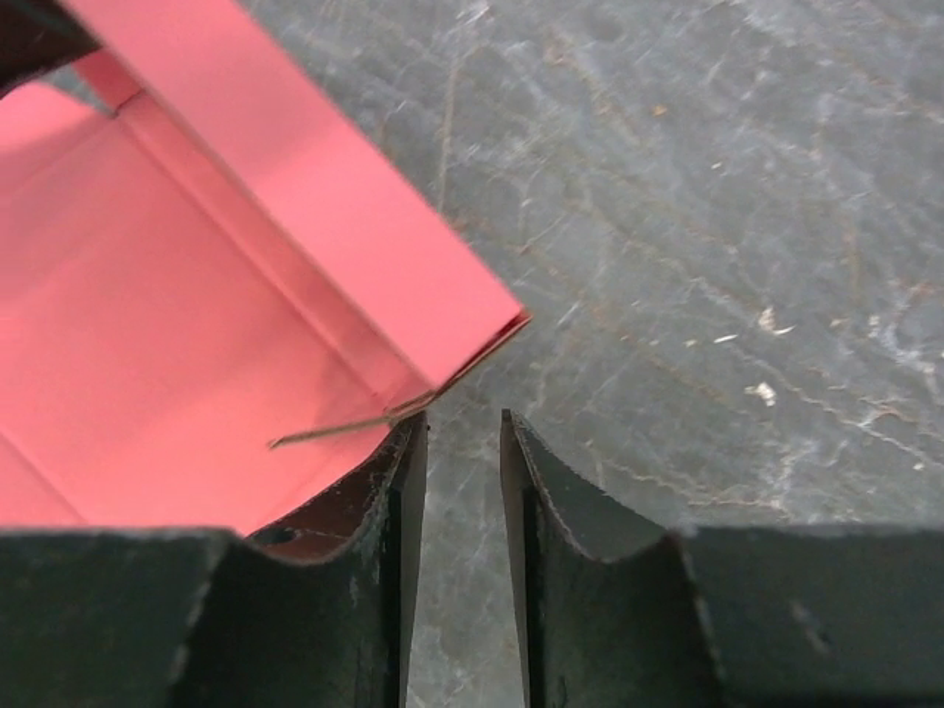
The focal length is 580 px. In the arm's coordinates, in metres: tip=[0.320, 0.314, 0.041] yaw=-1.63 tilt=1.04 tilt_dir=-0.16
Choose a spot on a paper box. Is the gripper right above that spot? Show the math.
Paper box: pixel (227, 280)
Spot straight below the gripper: (447, 427)
Gap right in the picture ≈ -0.066 m
Gap up in the picture ≈ 0.044 m
Picture right, in the arm's axes = (cos(yaw), sin(yaw)) = (cos(-1.63), sin(-1.63)) = (-0.059, -0.998)
Picture up, in the arm's axes = (-sin(yaw), cos(yaw)) = (0.998, -0.059)
Move = gap right · picture right + gap up · picture up = -0.066 · (-0.059, -0.998) + 0.044 · (0.998, -0.059) = (0.048, 0.063) m
Goal = tip + move = (0.320, 0.314) + (0.048, 0.063) = (0.368, 0.377) m
Distance to move = √(0.048² + 0.063²) = 0.079 m
Lined up (within 0.02 m)? 0.079 ≥ 0.02, so no
